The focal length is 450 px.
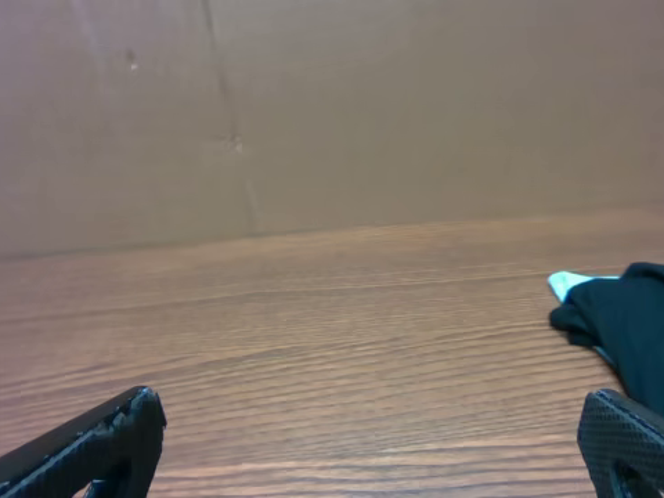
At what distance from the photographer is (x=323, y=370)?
0.38 m

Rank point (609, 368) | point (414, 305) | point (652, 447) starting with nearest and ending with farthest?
point (652, 447)
point (609, 368)
point (414, 305)

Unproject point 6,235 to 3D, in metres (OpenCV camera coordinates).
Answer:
(-0.444, -0.018, 0.650)

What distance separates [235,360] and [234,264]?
0.19m

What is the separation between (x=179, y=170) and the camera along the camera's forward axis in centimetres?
60.5

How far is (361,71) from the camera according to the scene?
545 millimetres

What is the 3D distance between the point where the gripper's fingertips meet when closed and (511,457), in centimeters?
23.7

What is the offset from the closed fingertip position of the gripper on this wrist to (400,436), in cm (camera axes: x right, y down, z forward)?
(4.0, 9.5, 21.2)

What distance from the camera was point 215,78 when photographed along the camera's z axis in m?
0.55

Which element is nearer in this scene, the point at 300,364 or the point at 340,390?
the point at 340,390

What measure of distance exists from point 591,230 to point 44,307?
0.66 m

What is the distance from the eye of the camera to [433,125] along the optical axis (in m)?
0.57

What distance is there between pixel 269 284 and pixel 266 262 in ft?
0.19

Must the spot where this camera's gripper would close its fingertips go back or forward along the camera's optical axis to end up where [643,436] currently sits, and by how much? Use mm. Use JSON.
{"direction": "back", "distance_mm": 25}

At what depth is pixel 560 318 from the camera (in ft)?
1.25

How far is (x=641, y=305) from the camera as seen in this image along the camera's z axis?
34.0 cm

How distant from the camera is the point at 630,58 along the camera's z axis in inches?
20.88

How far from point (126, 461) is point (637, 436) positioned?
0.09 m

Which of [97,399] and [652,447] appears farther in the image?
[97,399]

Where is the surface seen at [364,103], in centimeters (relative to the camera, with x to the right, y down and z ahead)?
(4.2, -18.3, 56.2)

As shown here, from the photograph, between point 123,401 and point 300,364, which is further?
point 300,364

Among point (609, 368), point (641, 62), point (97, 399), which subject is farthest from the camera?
point (641, 62)

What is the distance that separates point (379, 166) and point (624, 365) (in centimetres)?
37.8

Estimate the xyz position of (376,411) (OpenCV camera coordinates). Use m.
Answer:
(0.034, 0.120, 0.330)

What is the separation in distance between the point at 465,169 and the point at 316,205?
0.689 feet

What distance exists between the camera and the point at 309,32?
0.53 meters

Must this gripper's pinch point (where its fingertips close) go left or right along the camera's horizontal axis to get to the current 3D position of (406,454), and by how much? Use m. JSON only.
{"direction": "right", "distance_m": 0.041}
